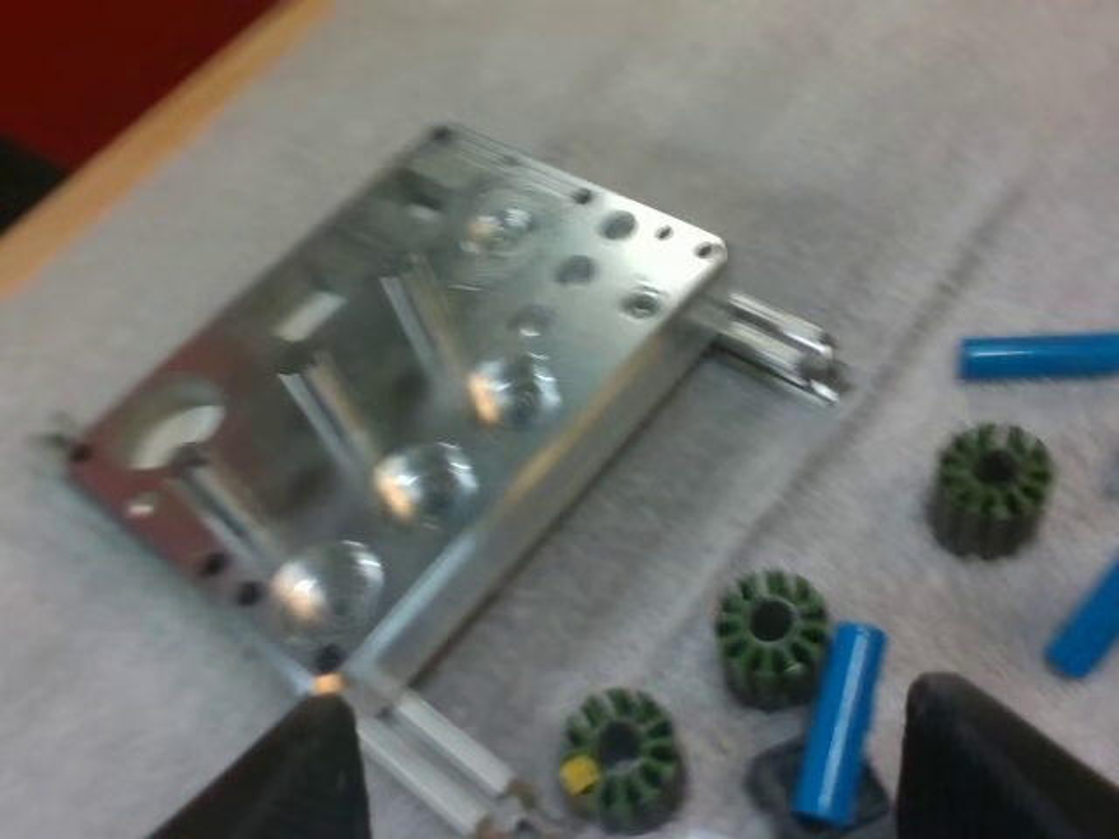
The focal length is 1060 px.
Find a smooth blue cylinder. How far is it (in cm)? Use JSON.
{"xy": [826, 796], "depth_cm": 34.2}
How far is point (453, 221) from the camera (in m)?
0.494
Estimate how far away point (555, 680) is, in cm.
41.6
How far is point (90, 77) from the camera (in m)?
0.985
